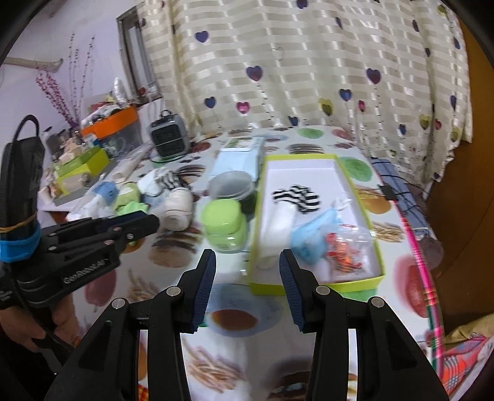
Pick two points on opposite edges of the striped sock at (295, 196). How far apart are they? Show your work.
Physical size ~ 7.0 cm
Endpoints: (278, 189), (320, 206)
Size in the image = sqrt((320 - 278)**2 + (206 - 189)**2) = 45 px
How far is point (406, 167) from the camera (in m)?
0.605
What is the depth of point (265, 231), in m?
0.239
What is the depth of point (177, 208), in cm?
28.6
